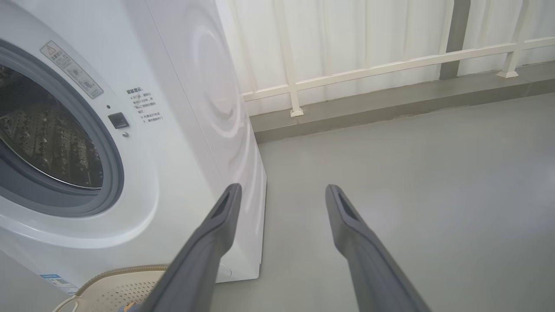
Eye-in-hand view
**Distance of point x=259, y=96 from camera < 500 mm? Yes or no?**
no

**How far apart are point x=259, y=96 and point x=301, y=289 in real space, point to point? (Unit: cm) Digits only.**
99.8

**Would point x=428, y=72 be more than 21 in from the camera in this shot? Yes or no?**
yes

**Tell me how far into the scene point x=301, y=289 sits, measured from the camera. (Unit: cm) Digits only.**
51.4

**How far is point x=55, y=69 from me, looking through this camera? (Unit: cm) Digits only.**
27.0

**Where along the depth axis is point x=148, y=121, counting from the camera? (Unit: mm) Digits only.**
291

